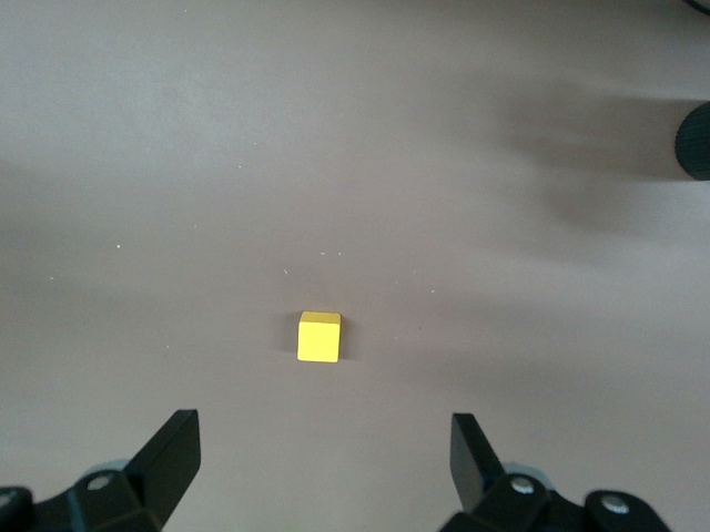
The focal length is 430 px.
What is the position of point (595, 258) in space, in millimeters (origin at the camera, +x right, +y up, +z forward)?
(305, 12, 547)

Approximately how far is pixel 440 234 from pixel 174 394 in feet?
1.390

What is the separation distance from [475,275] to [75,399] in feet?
1.893

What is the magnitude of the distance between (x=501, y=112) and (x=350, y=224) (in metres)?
0.228

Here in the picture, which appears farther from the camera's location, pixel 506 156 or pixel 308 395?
pixel 308 395

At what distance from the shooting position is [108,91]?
51.6 centimetres

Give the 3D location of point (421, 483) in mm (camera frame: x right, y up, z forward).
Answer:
(91, -312, 617)

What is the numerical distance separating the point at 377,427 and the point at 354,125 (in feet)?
1.330

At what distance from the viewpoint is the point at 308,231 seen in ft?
1.793

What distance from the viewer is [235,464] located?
615 millimetres

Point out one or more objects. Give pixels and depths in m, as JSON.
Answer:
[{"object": "block", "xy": [318, 339], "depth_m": 0.526}]

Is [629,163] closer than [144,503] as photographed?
No

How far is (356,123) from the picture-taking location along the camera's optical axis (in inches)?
20.46

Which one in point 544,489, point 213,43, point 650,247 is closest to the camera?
point 544,489

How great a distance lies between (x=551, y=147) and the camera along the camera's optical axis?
1.711ft

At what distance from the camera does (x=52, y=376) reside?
59.1cm

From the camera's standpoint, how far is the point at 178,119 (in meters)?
0.522

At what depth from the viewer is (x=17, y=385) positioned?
0.594m
